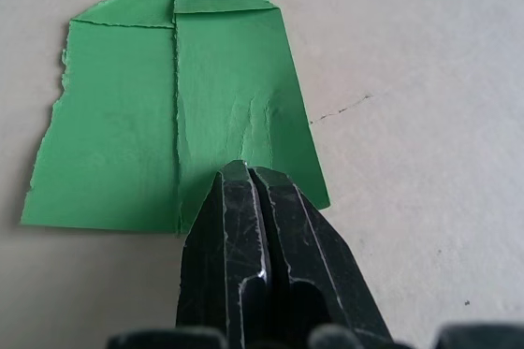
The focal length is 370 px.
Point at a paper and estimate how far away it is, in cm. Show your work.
Pixel: (181, 87)
Opposite edges: (52, 117), (291, 59)
Apparent size = √((291 - 52)² + (117 - 59)²) = 246 px
True size ≈ 7.9 cm
Distance = focal length × true size / apparent size = 370 × 7.9 / 246 = 11.9 cm
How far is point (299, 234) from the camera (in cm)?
6.6
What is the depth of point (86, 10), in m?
0.13
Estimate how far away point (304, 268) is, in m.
0.06
